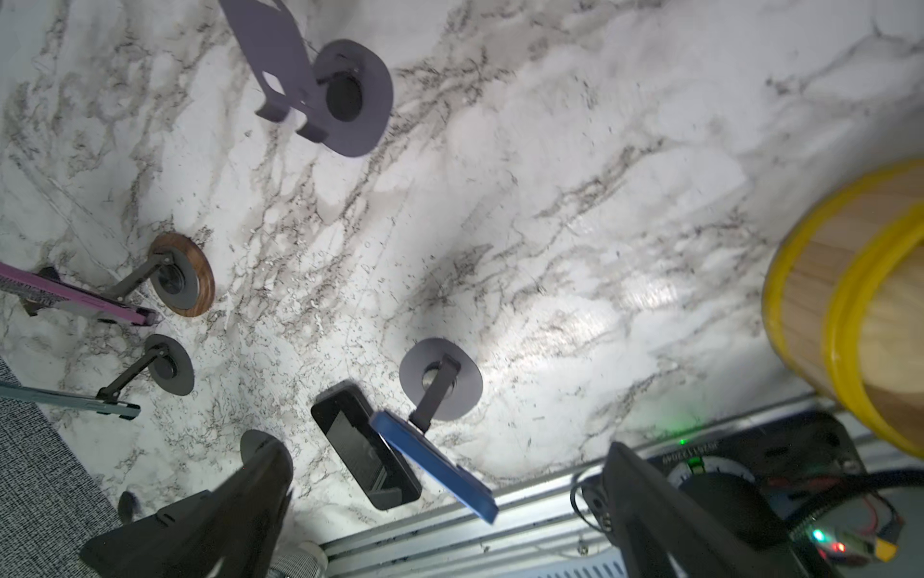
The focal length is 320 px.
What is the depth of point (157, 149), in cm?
35.2
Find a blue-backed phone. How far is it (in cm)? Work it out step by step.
Pixel: (434, 466)
Endpoints: (374, 414), (498, 513)
Apparent span = √((498 - 374)² + (513 - 414)²) = 159 px
Physical span ≈ 6.6 cm
Distance from the camera = focal length × physical span / apparent span = 320 × 6.6 / 159 = 13.3 cm
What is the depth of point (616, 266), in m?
0.259
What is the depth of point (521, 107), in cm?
25.0
